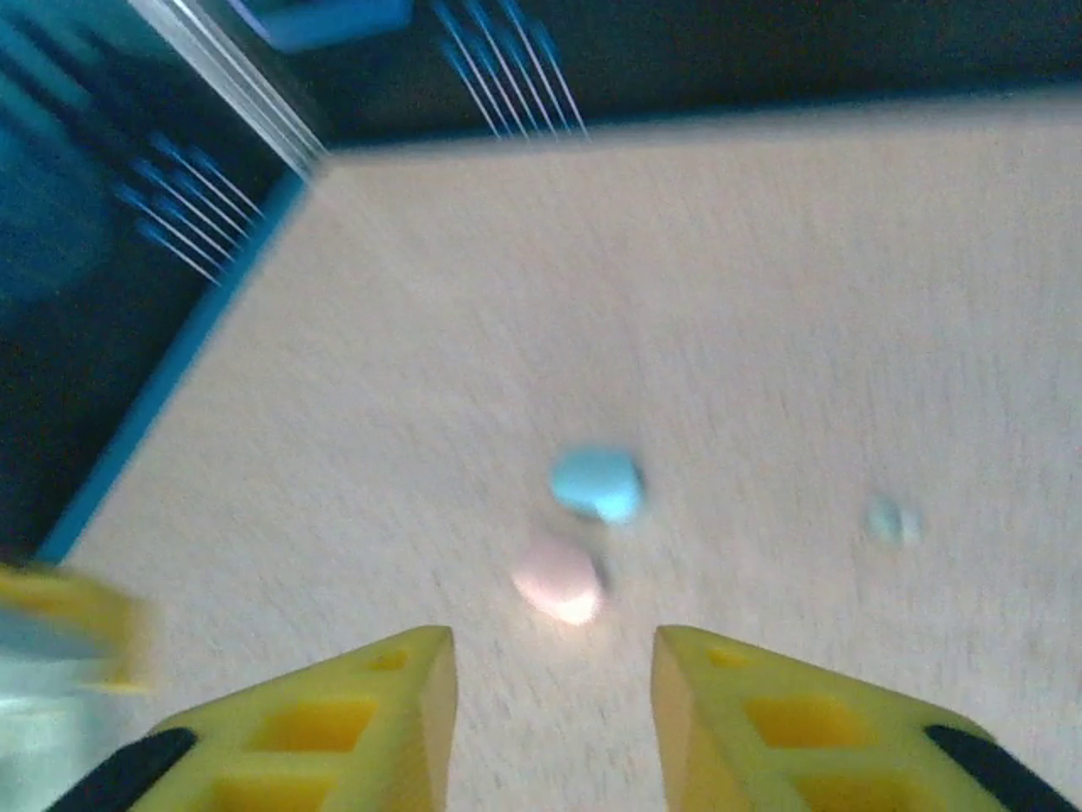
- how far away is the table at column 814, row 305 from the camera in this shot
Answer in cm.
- 43.6 centimetres, roughly.
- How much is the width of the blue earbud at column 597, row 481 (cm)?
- That'd be about 6.0 centimetres.
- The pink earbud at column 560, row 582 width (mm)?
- I'd say 55 millimetres.
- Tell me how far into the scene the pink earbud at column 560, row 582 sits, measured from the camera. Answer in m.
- Maybe 0.393 metres.
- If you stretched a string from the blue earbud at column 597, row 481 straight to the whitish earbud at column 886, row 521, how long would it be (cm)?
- Best guess: 16.3 centimetres.
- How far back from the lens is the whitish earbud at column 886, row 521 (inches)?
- It's 13.9 inches away.
